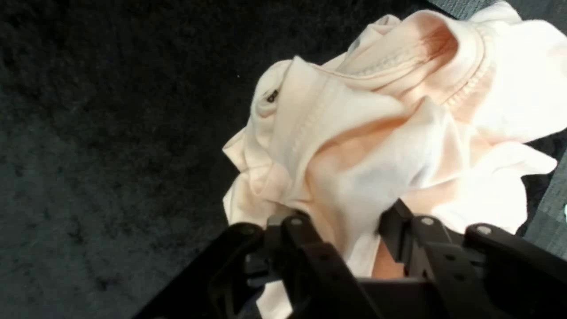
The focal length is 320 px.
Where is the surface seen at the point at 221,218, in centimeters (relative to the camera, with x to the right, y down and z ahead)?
(-4.0, 3.6, 20.3)

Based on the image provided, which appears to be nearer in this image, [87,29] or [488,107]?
[488,107]

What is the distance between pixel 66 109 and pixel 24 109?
0.85 inches

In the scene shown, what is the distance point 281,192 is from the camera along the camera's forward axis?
0.153 m

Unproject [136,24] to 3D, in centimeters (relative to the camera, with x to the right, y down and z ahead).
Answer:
(-8.5, -7.8, 18.6)

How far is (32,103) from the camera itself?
0.183 metres

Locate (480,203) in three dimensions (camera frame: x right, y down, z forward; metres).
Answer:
(0.092, 0.020, 0.153)

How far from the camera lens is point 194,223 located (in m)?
0.201

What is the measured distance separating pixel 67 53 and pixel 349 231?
180 millimetres

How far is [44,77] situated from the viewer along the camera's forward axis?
0.182m

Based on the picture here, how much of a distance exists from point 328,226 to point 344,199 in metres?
0.017

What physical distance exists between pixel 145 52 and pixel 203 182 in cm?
8.2

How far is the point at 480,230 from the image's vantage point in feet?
0.393

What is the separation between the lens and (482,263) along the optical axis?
0.115 metres

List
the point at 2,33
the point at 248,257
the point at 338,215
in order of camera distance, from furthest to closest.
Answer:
1. the point at 2,33
2. the point at 338,215
3. the point at 248,257

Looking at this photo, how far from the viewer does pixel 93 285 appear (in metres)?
0.196

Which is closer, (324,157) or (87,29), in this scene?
(324,157)

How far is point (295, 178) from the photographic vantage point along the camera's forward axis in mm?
144

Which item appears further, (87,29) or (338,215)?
(87,29)

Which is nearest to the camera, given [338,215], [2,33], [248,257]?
[248,257]

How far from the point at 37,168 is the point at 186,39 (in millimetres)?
113

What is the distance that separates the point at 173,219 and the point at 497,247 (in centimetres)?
16.6

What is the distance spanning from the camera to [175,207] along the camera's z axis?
198 mm
